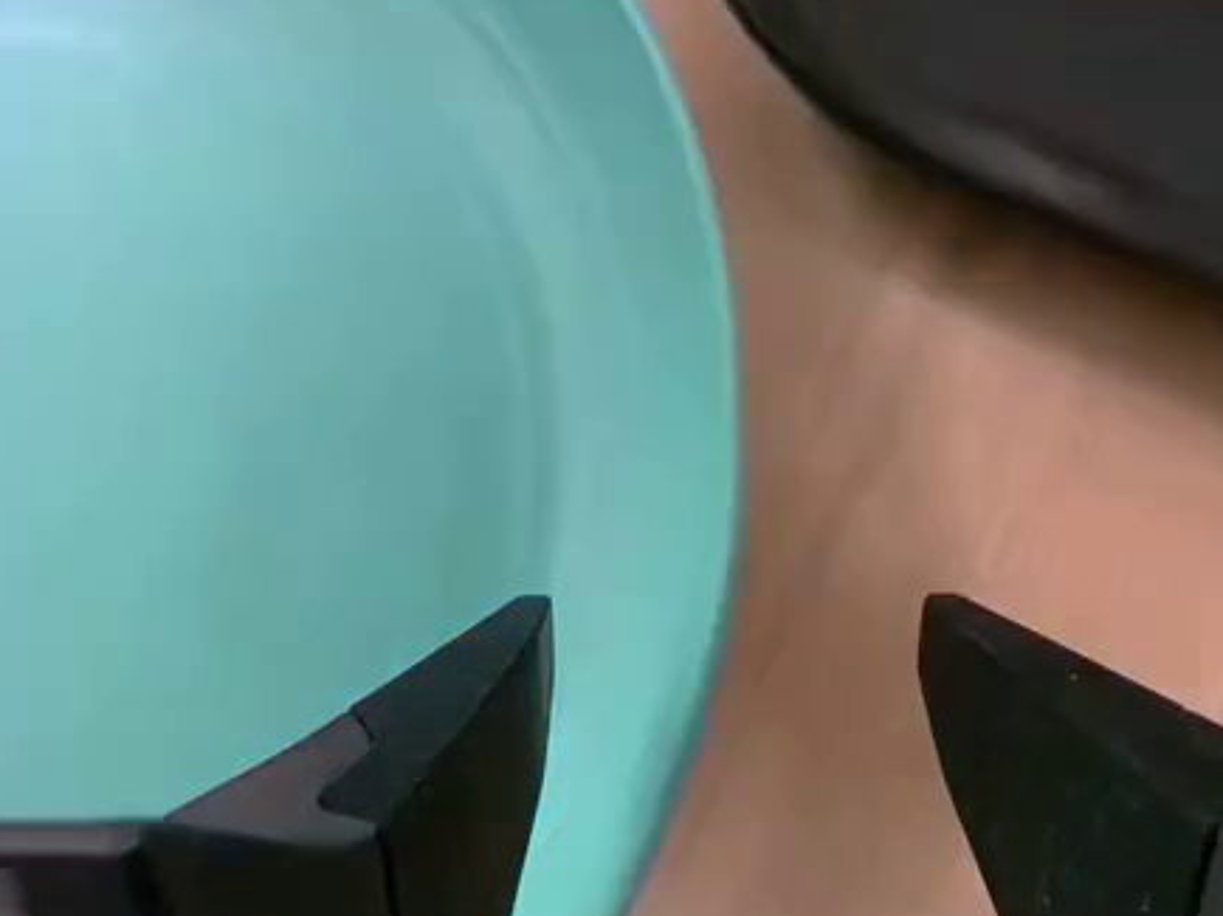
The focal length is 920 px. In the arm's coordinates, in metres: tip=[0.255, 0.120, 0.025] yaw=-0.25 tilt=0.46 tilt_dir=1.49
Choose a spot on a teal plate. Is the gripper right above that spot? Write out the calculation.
Teal plate: pixel (249, 328)
Spot straight below the gripper: (749, 624)
Offset right in the image: about -0.083 m
Offset up in the image: about 0.049 m
Image right, in the arm's axes = (cos(yaw), sin(yaw)) = (cos(-0.25), sin(-0.25)) = (0.969, -0.247)
Image up, in the arm's axes = (-sin(yaw), cos(yaw)) = (0.247, 0.969)
Move = offset right * image right + offset up * image up = -0.083 * (0.969, -0.247) + 0.049 * (0.247, 0.969) = (-0.068, 0.068) m
Target = tip + move = (0.255, 0.120) + (-0.068, 0.068) = (0.187, 0.188) m
Length of the move = sqrt((-0.068)^2 + 0.068^2) = 0.096 m
Lined up (within 0.02 m)? 0.096 >= 0.02, so no
